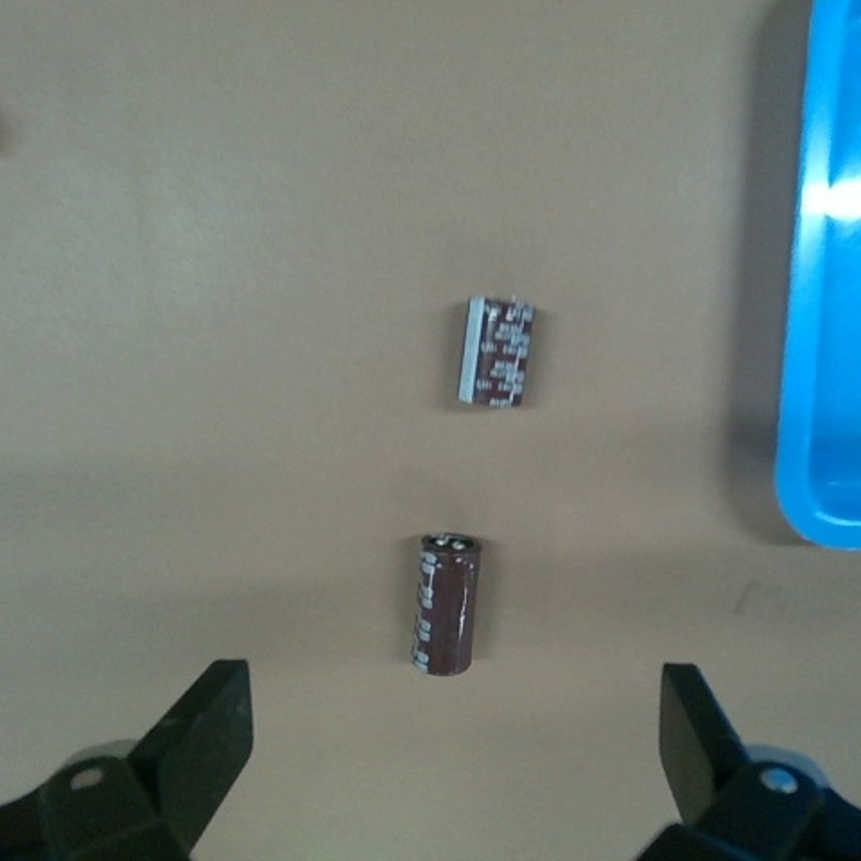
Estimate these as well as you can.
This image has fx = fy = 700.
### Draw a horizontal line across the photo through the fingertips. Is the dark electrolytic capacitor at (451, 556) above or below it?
above

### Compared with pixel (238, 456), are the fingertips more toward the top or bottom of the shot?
bottom

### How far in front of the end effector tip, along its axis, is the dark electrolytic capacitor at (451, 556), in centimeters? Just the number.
15.2

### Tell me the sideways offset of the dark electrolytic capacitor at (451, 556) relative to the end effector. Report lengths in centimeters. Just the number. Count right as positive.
-1.2

